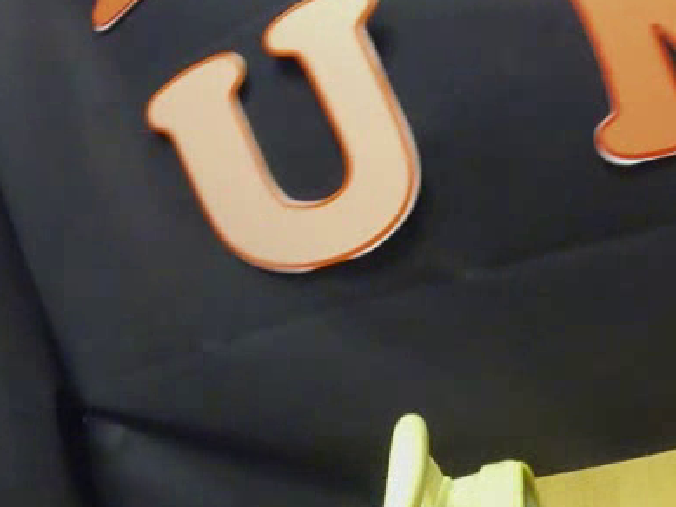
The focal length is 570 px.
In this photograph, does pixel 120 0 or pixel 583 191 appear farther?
pixel 120 0

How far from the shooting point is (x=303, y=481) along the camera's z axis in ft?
2.54

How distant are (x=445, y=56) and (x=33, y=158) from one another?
64.3 cm

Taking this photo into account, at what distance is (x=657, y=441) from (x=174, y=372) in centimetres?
69.4

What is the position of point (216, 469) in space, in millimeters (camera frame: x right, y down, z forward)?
(-199, 382, 805)

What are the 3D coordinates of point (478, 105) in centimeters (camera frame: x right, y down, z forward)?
(14.5, -18.4, 56.2)

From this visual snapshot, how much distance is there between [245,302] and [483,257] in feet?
1.03

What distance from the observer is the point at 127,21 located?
685 mm

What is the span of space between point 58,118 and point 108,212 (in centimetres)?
19.8

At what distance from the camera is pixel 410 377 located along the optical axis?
67.5 centimetres

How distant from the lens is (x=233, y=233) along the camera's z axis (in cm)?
69.8

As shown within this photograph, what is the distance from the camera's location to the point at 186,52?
66.5 cm

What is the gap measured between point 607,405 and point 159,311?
2.056ft

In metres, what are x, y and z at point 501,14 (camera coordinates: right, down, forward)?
(0.164, -0.295, 0.525)

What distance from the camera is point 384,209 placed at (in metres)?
0.62

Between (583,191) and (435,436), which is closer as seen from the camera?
(583,191)

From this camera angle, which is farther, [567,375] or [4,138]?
[4,138]

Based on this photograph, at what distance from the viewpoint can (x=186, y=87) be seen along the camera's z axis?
67.1 centimetres

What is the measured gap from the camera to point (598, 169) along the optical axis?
53.8cm

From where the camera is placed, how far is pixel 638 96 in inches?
19.74

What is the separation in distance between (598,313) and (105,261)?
67.9 cm
